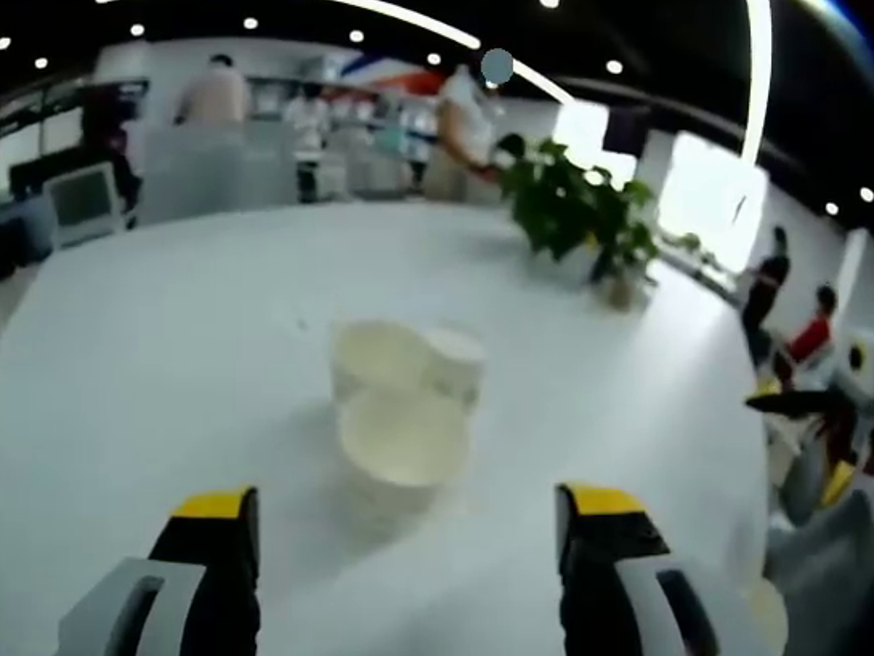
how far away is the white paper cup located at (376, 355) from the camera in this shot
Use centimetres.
24.1 centimetres
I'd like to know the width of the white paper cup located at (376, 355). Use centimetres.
7.0 centimetres
